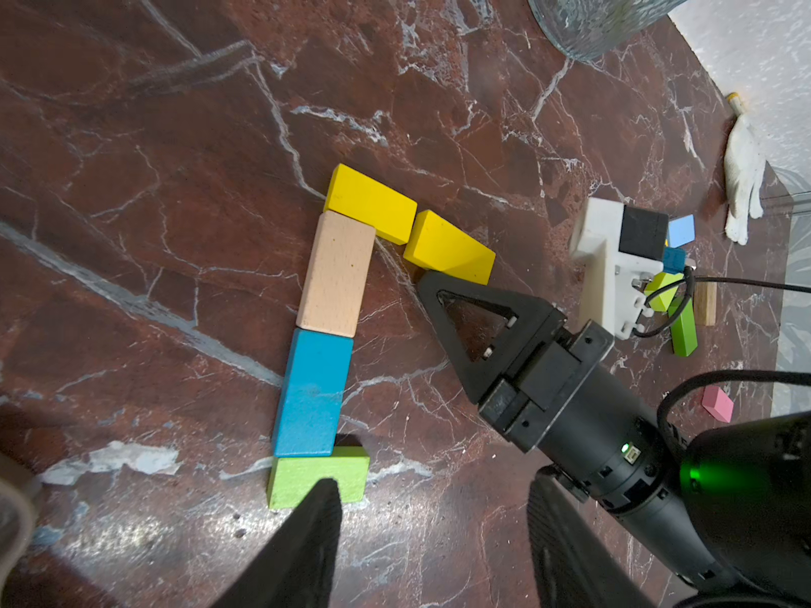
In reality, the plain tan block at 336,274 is 31 millimeters wide.
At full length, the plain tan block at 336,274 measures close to 59 millimeters.
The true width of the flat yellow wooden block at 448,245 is 29 millimeters.
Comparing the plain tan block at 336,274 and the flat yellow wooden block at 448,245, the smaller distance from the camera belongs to the plain tan block.
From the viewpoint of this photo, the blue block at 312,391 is 177 millimeters away.
